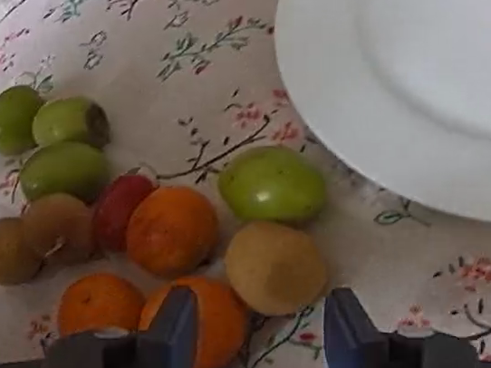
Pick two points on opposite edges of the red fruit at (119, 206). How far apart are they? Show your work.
Real size ≈ 3.1 cm
Edge pixels: (99, 248), (135, 174)
Size in pixels = √((135 - 99)² + (248 - 174)²) = 82 px
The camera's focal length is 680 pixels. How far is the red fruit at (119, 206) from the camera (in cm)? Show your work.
Depth = focal length × real size / size in pixels = 680 × 3.1 / 82 = 25.7 cm
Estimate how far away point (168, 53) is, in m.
0.312
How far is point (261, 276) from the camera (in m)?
0.195
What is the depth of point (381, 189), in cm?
22.0
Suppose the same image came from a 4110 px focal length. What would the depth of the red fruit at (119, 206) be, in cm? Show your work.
Depth = focal length × real size / size in pixels = 4110 × 3.1 / 82 = 155.4 cm
